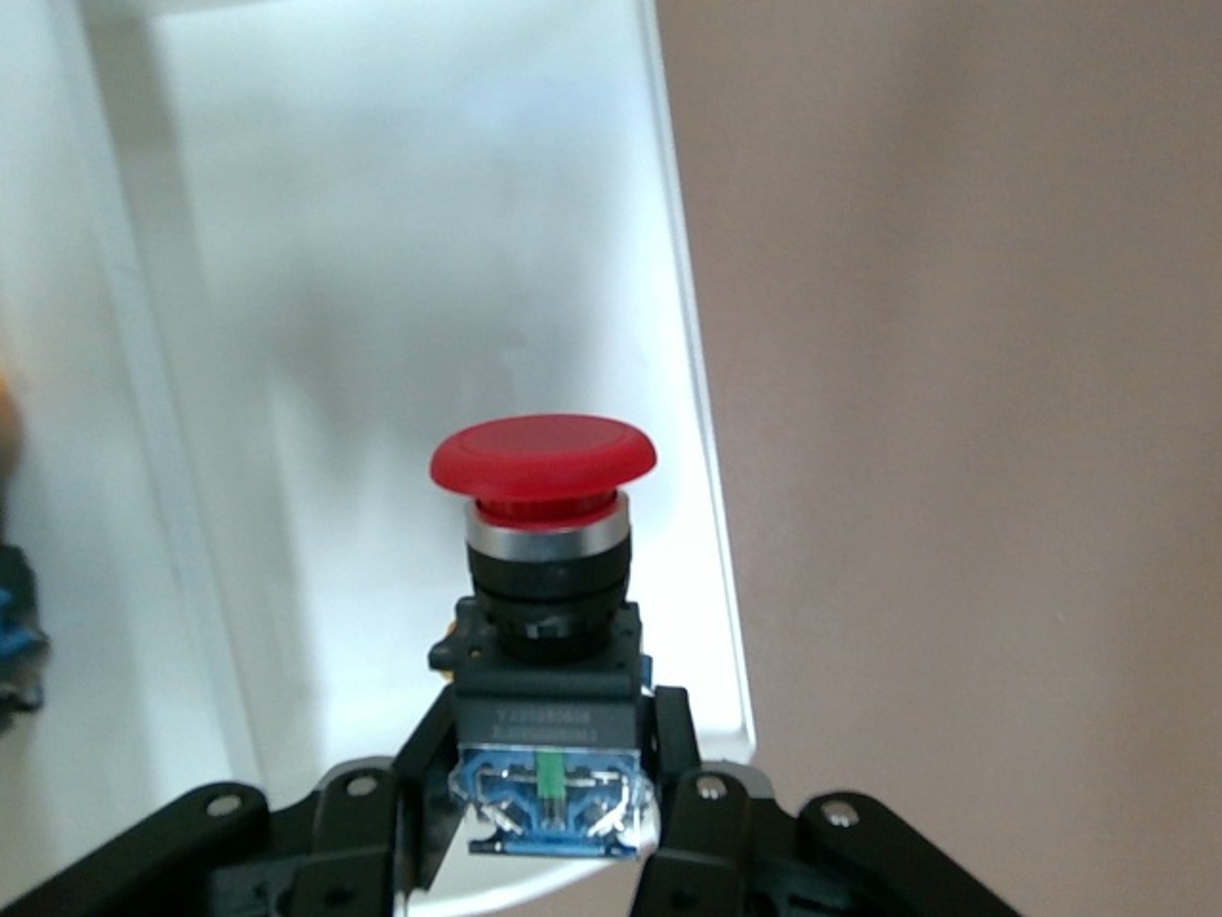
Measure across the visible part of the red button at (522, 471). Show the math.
Physical size ≈ 3.7 cm
Endpoints: (430, 471), (648, 471)
Size in pixels = 648 - 430 = 218 px
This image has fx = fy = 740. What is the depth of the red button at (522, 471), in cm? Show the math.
Depth = focal length × physical size / size in pixels = 740 × 3.7 / 218 = 12.6 cm
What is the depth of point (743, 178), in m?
0.365
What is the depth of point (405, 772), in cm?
12.2
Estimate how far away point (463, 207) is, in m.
0.228
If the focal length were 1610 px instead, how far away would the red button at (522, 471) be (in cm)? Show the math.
Depth = focal length × physical size / size in pixels = 1610 × 3.7 / 218 = 27.3 cm
